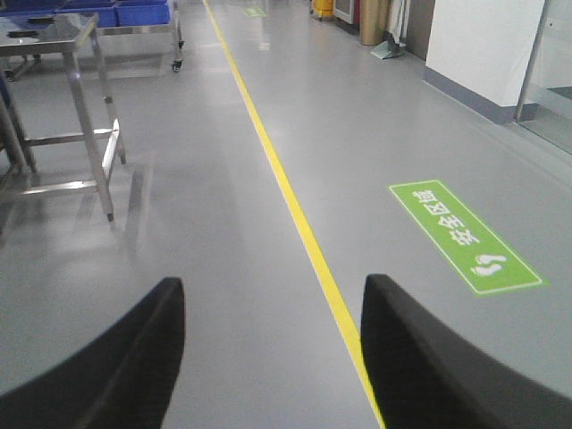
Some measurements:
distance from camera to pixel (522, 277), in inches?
That's 61.3 in.

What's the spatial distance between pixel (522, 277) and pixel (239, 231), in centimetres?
Somewhere around 105.7 cm.

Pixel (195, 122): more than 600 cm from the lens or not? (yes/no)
No

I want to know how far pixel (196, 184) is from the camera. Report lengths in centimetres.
The depth is 216.5 cm.

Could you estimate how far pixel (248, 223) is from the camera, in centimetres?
I'd estimate 187.3 cm.

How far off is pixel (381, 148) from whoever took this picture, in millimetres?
The depth is 2450 mm.

